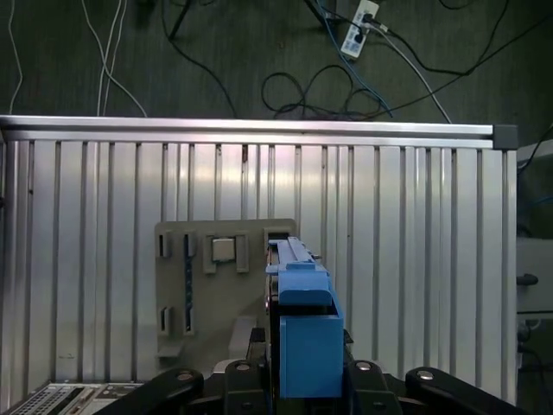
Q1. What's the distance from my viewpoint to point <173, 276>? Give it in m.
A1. Somewhere near 0.499 m.

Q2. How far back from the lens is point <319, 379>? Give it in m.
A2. I'd say 0.110 m.

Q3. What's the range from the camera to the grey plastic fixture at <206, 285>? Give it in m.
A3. That's 0.501 m.

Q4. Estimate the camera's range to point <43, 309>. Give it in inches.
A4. About 19.8 in from the camera.

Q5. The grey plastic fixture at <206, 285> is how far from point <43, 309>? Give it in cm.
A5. Roughly 24.7 cm in a straight line.

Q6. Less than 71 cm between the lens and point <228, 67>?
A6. No.

